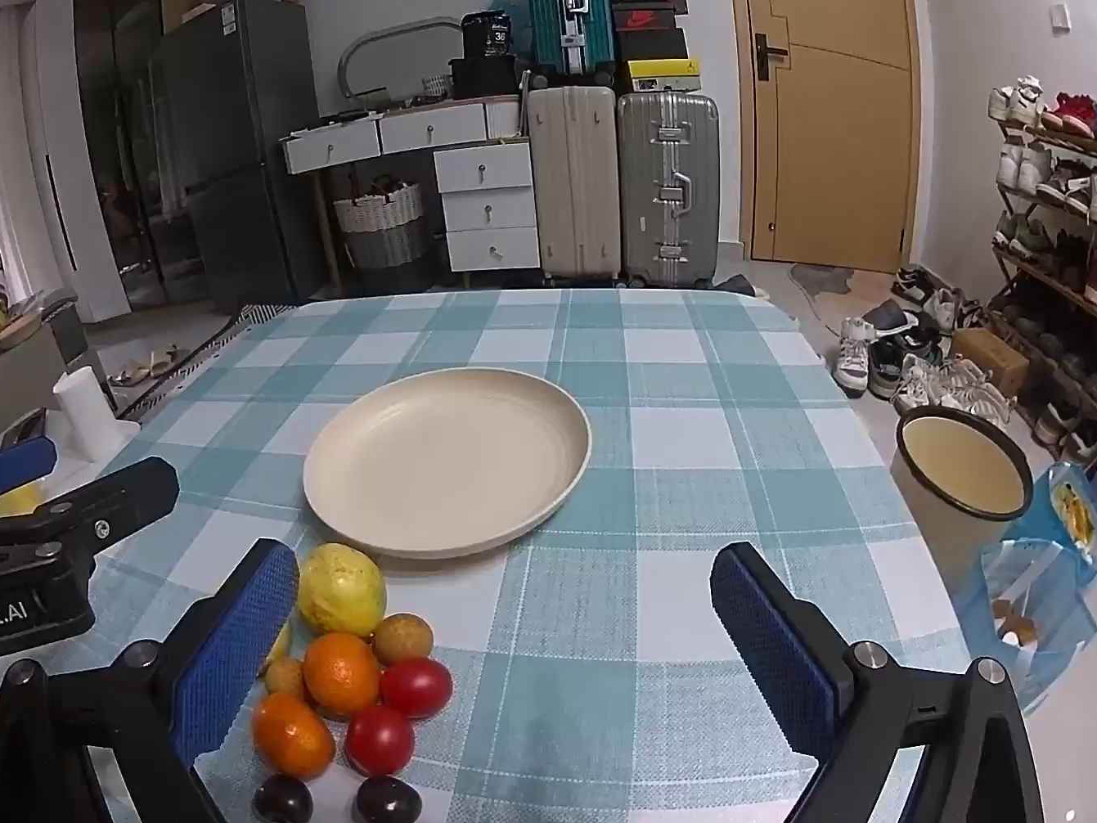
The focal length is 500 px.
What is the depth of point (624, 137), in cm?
146.2
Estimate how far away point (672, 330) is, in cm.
50.0
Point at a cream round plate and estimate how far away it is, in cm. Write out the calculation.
Position in the image: (442, 465)
Opposite edges: (304, 487), (591, 439)
Size in the image = √((591 − 304)² + (487 − 439)²) = 291 px
Physical size ≈ 19.3 cm
Distance = focal length × physical size ÷ size in the image = 500 × 19.3 ÷ 291 = 33.2 cm
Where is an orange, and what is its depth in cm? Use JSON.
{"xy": [292, 738], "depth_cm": 15.9}
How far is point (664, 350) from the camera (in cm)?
46.5
